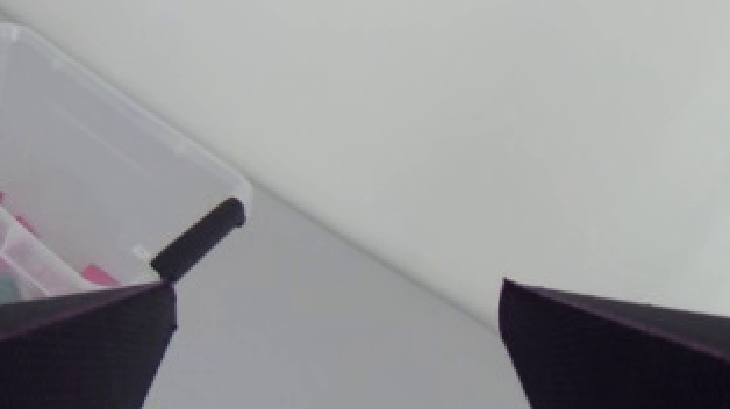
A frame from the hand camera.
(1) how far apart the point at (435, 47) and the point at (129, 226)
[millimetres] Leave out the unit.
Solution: 434
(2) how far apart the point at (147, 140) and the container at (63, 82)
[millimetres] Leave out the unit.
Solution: 97
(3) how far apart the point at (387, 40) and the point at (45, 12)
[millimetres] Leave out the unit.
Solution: 582
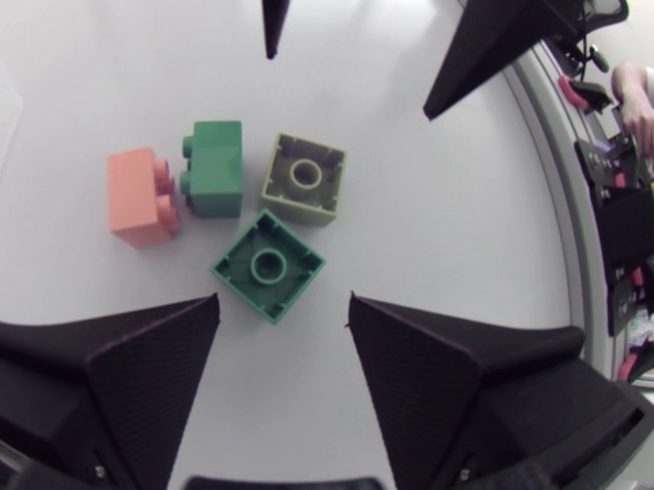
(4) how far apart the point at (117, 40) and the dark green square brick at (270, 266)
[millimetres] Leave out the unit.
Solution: 174
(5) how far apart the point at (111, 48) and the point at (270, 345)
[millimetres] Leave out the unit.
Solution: 196
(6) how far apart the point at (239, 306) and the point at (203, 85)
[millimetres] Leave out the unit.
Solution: 117
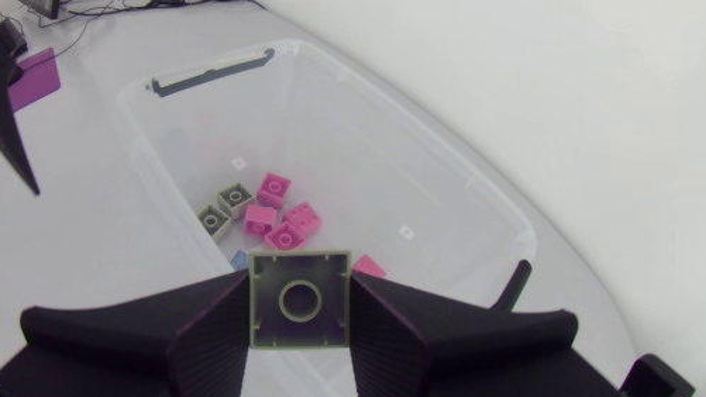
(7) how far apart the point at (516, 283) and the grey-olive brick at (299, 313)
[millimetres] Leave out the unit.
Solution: 138
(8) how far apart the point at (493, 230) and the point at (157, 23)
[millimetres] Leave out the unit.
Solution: 811
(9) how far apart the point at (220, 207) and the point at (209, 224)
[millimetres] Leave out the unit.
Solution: 24
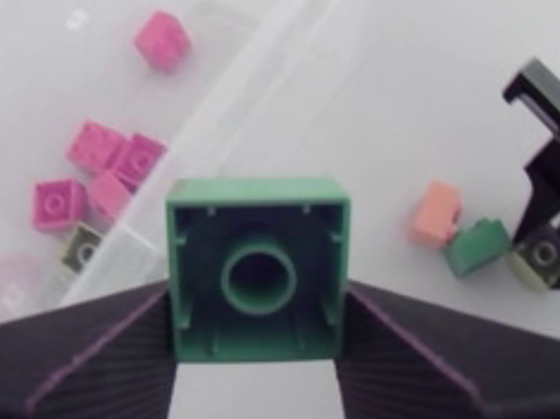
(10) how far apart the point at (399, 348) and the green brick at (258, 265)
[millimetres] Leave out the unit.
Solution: 37
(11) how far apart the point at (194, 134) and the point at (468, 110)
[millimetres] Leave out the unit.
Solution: 242
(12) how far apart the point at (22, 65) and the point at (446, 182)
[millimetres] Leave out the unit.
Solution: 273
